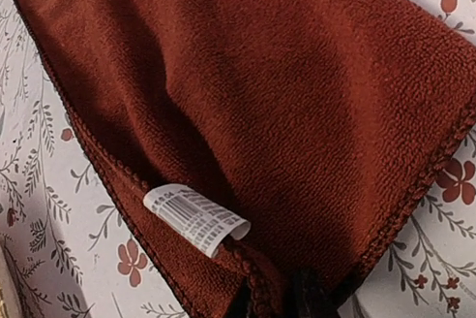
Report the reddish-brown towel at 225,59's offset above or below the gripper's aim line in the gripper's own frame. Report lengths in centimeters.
up by 5.3cm

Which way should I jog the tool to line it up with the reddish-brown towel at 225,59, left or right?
left

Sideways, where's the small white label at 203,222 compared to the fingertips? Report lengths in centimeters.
left by 2.0cm

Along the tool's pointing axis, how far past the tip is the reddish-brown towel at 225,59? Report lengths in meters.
0.057m

